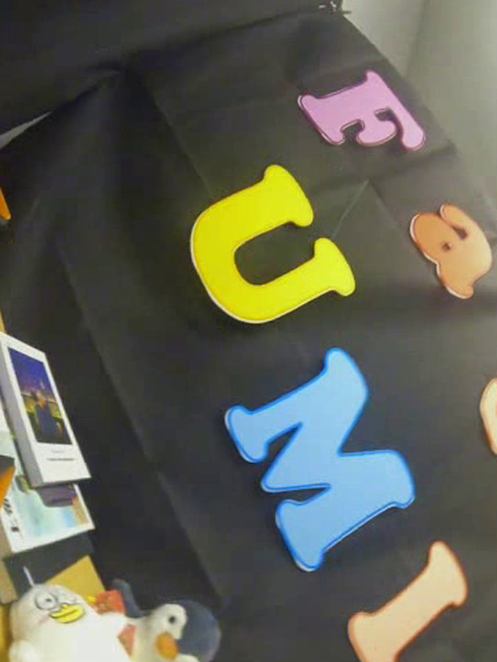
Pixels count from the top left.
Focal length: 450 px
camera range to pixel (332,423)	0.86 m
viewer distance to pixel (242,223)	0.95 m
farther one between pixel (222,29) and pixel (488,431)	pixel (222,29)
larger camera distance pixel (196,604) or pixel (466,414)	pixel (466,414)
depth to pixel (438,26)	2.28 m
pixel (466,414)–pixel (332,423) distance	0.36 m
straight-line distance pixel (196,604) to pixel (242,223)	0.73 m
